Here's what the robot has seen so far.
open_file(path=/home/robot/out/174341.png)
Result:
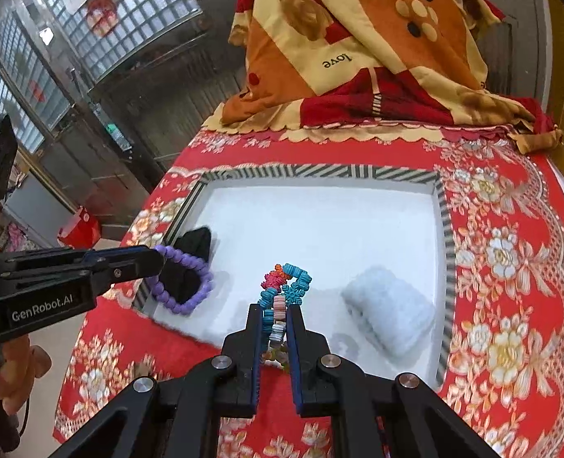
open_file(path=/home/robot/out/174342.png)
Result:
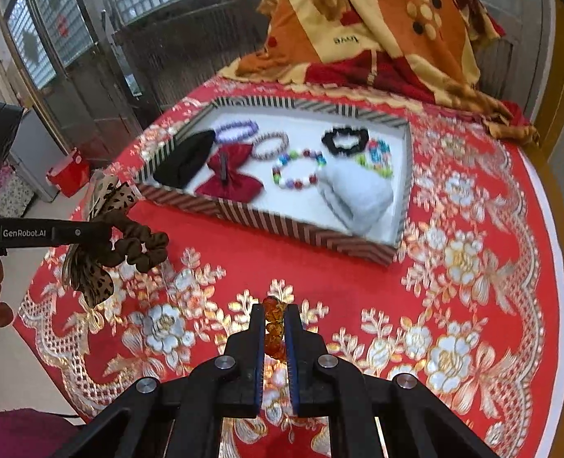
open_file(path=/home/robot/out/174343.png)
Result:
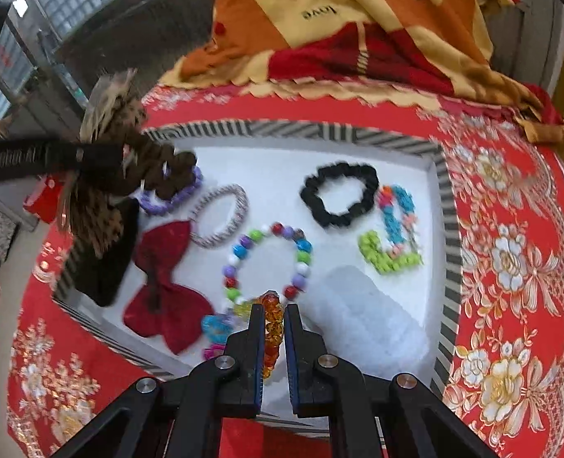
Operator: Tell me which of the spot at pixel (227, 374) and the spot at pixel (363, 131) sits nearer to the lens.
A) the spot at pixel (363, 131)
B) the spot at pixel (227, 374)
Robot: B
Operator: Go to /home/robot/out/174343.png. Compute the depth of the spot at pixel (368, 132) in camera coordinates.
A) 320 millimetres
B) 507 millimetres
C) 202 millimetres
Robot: C
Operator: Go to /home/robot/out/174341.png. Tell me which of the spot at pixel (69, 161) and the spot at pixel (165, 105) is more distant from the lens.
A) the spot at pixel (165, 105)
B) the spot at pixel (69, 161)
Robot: B
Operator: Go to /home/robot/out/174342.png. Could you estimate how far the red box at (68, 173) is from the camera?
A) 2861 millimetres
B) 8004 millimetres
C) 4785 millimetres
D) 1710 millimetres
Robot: D
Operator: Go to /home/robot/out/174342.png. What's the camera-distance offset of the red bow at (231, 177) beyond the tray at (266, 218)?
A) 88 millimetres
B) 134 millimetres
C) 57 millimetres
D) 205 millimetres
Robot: C
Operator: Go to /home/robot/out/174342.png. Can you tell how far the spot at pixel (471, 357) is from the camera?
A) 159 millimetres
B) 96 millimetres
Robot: A
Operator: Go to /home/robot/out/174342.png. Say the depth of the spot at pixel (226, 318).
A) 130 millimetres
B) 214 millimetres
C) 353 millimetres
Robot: B
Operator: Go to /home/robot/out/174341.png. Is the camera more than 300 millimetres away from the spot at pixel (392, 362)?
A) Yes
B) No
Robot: B
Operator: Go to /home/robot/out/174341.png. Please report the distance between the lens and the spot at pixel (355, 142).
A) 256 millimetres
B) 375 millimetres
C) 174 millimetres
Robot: B
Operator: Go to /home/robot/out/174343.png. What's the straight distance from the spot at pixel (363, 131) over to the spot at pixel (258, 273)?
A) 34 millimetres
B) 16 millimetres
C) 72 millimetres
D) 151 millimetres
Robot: D
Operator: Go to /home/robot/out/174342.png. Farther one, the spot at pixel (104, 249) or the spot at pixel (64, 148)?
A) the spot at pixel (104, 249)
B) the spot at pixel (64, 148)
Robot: B
